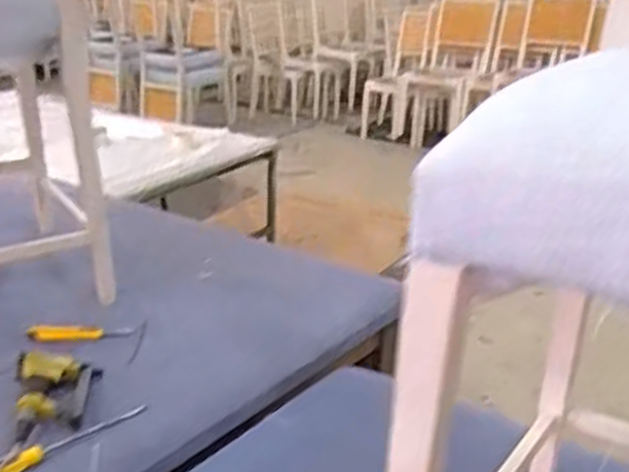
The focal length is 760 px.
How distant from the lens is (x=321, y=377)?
4.721ft

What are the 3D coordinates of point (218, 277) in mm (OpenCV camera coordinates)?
(-225, 98, 1769)

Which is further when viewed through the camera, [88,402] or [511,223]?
[88,402]

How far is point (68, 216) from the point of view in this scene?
1.799 m

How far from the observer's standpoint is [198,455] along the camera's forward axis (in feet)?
3.888

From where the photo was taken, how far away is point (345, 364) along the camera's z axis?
1509 millimetres

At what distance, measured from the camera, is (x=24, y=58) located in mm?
1578

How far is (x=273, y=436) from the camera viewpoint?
1.253 metres

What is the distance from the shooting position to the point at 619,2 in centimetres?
85.8

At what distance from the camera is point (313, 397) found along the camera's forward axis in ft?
4.480

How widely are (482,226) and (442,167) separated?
0.049 m

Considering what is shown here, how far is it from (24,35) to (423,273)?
1.248 m

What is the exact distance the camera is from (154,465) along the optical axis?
1.125 metres

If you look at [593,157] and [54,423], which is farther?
[54,423]

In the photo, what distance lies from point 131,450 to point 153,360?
0.274 metres

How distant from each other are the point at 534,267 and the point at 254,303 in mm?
1145

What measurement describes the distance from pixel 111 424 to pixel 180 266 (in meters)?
0.700

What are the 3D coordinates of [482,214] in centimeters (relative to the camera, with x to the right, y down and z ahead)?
(11.0, -1.3, 52.0)

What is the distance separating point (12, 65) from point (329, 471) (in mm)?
1039

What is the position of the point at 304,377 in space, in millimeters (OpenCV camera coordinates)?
(-19, 267, 1408)
